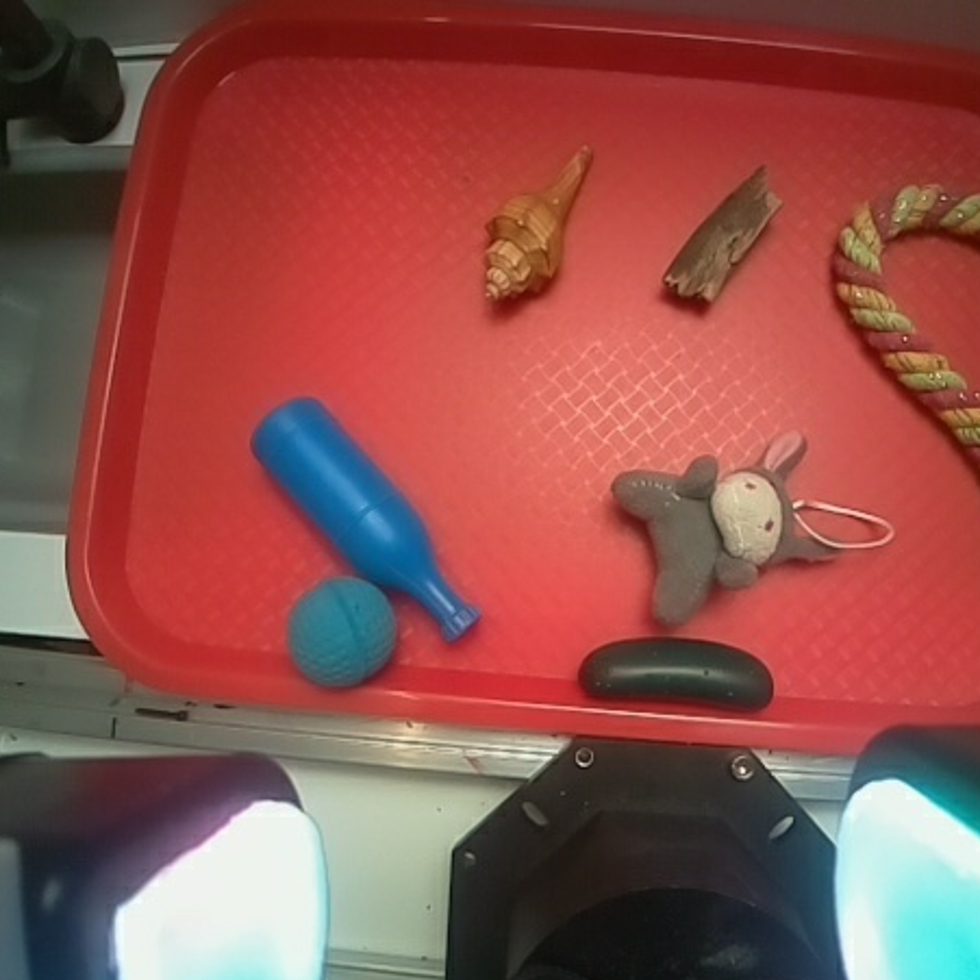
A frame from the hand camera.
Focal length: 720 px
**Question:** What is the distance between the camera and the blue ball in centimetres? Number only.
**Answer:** 26

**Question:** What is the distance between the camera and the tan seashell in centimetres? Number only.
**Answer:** 28

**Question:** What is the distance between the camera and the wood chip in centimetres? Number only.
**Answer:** 28

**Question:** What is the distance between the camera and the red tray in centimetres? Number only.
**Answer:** 30

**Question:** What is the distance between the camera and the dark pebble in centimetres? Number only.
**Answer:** 26

